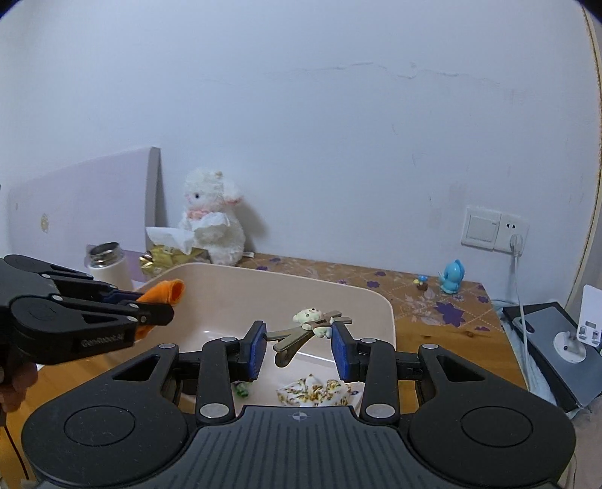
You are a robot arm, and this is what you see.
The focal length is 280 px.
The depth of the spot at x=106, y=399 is 5.2 cm.
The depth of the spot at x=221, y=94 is 56.0 cm.
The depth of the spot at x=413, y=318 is 45.4 cm.
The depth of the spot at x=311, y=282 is 33.7 cm.
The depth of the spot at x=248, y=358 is 9.5 cm.
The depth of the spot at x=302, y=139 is 56.1 cm.
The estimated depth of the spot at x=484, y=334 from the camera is 39.8 cm.
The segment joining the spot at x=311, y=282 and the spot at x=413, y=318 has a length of 22.9 cm.
